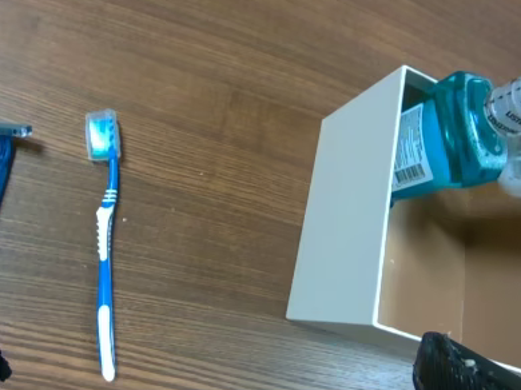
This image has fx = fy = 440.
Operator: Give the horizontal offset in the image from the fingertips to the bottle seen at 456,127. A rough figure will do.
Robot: Approximately 16 cm right.
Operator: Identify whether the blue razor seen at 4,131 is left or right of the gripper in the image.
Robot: Going by the photo, left.
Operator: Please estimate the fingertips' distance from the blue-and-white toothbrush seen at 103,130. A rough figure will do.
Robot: That's about 25 cm.
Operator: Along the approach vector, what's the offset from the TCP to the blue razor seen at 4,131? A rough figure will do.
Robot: 21 cm from the fingertips.
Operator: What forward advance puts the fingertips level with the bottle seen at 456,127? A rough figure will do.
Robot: About 20 cm, forward only.
